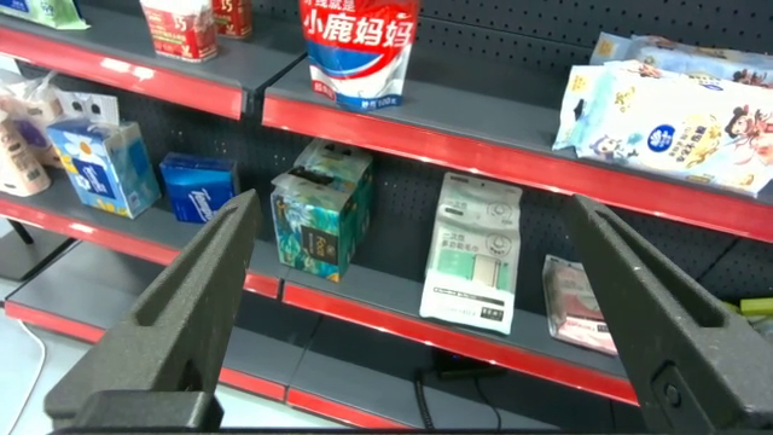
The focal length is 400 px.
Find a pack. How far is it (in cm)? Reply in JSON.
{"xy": [358, 30], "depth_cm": 47.6}
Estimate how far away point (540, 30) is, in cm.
66.7
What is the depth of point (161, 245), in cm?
81.5
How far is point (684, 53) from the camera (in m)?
0.526
